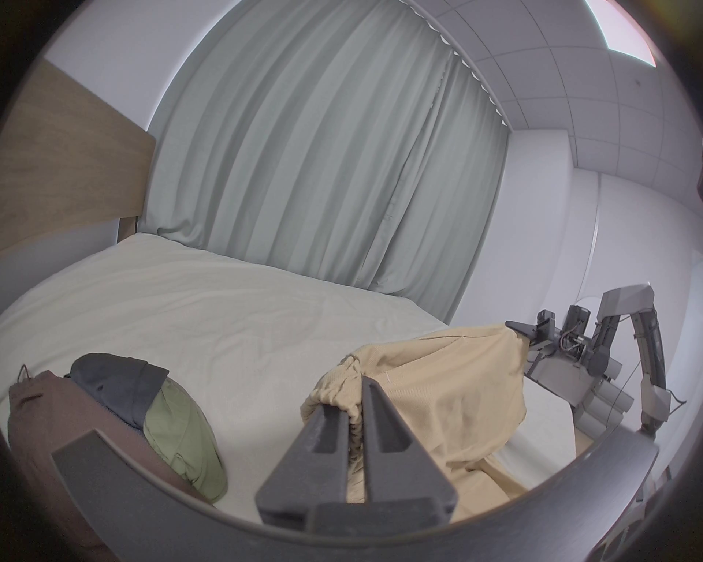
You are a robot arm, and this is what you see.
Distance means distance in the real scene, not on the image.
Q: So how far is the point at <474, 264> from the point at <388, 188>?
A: 139.3 cm.
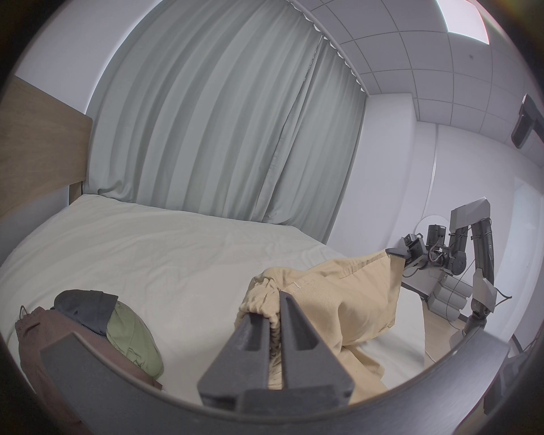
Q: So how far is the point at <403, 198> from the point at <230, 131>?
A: 241.9 cm.
